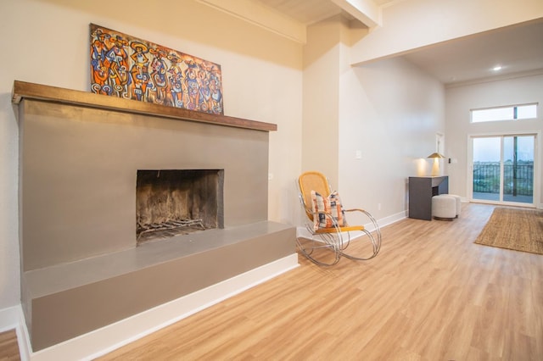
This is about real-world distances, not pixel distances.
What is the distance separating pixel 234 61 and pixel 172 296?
8.67ft

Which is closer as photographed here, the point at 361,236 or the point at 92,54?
the point at 92,54

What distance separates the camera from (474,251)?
3.56 meters

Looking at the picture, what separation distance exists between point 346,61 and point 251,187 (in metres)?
2.38

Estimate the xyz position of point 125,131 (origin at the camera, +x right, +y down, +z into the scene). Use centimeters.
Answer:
(-111, -37, 206)

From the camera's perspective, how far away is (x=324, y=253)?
3.48 metres

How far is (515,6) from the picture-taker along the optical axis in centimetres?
272

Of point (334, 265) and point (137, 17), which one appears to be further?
point (334, 265)

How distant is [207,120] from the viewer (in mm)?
2514

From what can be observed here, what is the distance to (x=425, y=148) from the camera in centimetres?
677

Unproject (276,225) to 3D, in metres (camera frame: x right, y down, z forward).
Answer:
(0.05, 0.49, 2.97)

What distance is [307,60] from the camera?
413 cm

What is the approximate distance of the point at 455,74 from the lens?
704 centimetres

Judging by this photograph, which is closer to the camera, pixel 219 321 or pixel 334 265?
pixel 219 321

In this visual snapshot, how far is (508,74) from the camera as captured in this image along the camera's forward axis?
7.10 meters

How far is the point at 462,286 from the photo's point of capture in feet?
8.32

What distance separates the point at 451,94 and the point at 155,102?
878cm

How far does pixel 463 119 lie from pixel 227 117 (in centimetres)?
810

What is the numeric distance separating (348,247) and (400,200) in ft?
8.08

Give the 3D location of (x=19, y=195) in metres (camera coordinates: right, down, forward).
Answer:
(-1.76, 0.10, 1.90)

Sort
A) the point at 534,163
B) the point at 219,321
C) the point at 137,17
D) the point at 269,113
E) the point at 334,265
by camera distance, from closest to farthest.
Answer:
1. the point at 219,321
2. the point at 137,17
3. the point at 334,265
4. the point at 269,113
5. the point at 534,163

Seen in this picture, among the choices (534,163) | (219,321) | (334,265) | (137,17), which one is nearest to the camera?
(219,321)

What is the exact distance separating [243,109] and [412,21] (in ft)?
7.62
